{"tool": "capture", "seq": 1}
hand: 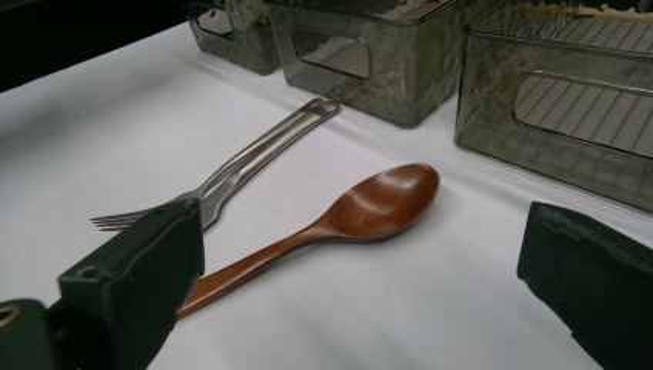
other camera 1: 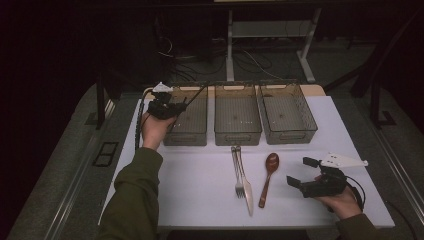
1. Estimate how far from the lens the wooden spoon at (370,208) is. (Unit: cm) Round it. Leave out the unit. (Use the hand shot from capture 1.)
18
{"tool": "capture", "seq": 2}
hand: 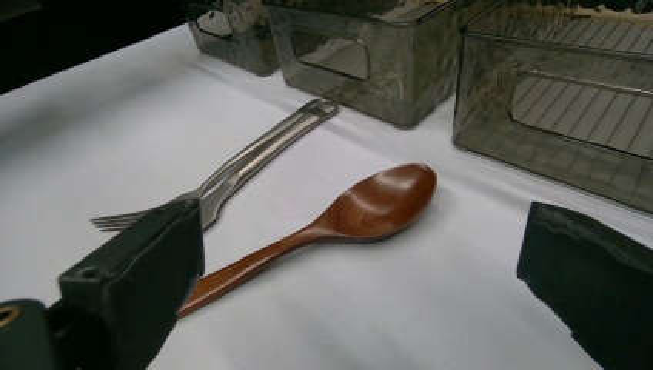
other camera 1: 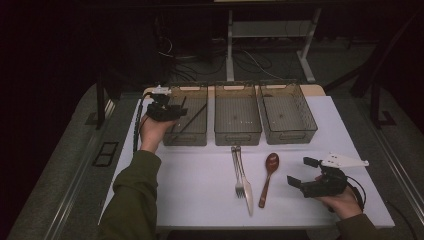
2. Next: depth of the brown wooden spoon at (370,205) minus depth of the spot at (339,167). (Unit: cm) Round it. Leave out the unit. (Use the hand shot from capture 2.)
-5
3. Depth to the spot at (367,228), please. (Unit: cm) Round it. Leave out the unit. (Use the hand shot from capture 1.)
17
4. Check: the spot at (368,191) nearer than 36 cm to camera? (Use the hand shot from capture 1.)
Yes
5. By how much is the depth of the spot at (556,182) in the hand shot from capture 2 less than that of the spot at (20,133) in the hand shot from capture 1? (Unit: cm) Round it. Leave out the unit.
16
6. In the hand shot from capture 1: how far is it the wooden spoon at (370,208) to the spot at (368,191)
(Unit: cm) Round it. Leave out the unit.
1
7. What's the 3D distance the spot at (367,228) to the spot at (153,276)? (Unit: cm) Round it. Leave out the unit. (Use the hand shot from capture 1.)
12
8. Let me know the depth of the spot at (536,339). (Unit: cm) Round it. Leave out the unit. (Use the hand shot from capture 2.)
13
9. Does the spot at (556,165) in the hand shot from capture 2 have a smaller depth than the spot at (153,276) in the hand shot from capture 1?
No
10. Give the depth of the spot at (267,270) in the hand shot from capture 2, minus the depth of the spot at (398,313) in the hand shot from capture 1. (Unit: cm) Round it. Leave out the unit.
3
